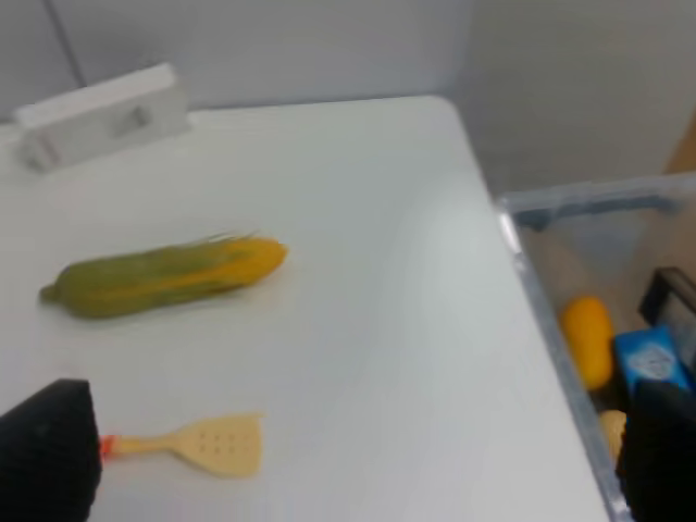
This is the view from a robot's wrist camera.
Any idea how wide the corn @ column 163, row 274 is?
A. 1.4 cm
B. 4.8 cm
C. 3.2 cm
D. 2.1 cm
B.
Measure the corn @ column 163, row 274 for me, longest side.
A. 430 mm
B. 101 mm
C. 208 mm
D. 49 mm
C.
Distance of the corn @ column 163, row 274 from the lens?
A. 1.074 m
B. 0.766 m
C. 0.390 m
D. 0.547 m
D.
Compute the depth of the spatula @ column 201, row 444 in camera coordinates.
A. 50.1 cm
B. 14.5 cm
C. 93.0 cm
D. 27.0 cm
A.
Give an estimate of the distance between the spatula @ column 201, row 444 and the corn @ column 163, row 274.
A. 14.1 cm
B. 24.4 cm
A.
